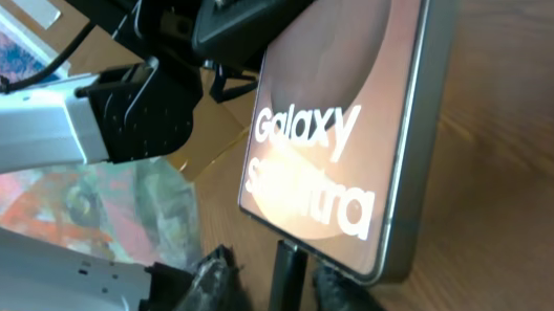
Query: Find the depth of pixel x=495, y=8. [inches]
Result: 24.0 inches
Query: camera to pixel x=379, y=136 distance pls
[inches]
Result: 2.7 inches
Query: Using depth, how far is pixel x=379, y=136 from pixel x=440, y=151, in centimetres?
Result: 43.9 centimetres
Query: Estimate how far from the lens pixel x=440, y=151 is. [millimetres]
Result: 461 millimetres
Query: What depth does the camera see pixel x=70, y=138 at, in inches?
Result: 8.8 inches
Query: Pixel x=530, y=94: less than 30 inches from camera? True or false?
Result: true
